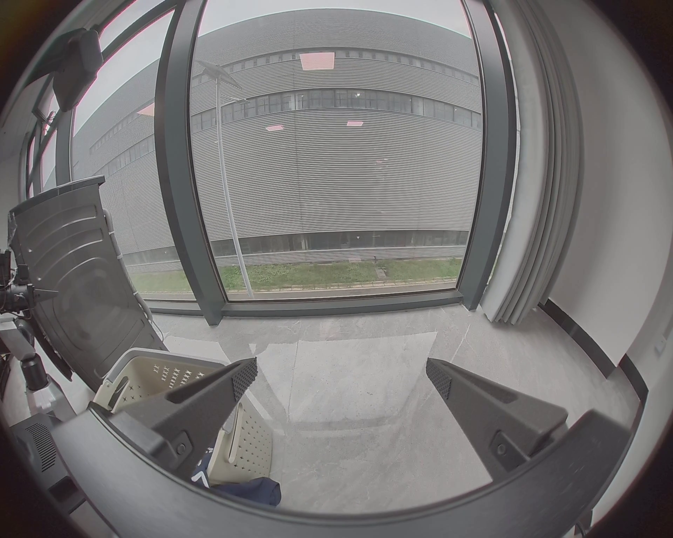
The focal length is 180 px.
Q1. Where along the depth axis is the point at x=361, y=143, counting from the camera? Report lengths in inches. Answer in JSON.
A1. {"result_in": 26.9}

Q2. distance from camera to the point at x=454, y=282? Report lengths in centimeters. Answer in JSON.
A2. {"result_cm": 103.2}

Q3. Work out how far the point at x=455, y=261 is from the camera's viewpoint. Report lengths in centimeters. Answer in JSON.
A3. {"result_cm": 96.5}

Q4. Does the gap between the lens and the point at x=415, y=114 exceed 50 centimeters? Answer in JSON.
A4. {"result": true}

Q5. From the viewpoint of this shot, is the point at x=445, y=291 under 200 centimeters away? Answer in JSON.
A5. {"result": true}

